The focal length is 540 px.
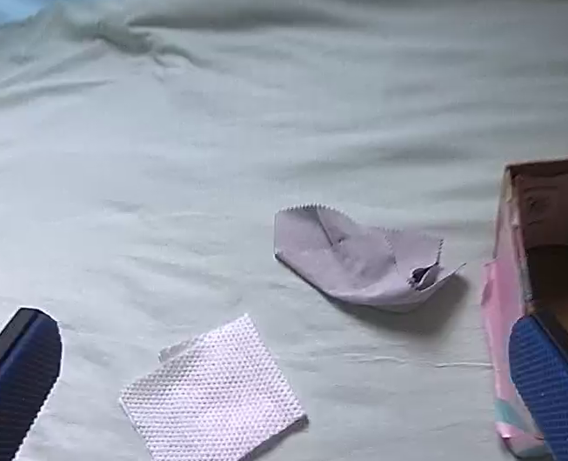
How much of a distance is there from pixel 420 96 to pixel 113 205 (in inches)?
12.44

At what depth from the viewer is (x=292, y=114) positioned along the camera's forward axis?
51.9cm

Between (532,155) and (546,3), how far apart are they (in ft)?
0.742

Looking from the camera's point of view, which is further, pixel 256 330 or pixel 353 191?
pixel 353 191

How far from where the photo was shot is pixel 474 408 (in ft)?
1.118

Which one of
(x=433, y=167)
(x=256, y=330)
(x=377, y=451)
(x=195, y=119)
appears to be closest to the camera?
(x=377, y=451)

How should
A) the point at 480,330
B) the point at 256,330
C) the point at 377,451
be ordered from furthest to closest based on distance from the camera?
the point at 256,330, the point at 480,330, the point at 377,451

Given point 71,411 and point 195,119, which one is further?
point 195,119

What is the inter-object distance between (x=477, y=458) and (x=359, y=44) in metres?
0.423

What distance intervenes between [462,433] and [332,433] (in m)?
0.089

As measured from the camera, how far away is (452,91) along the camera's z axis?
1.593ft

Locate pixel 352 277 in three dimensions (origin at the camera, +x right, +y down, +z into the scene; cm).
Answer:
(5.3, 3.6, 41.0)

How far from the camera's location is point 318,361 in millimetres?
385

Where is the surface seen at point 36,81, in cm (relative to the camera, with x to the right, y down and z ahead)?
(-33.4, -19.3, 64.2)

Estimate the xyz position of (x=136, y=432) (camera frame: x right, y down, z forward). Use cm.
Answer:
(-11.1, 15.7, 37.8)

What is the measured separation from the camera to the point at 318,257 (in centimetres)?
42.7

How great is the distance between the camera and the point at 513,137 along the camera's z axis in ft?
1.453

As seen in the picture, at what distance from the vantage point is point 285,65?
0.557 meters

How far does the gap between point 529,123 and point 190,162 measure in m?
0.324

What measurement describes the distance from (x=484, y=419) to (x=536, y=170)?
17.1cm

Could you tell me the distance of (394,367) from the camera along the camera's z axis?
370 mm

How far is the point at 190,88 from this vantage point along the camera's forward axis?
1.873ft

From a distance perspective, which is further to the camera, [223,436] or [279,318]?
[279,318]
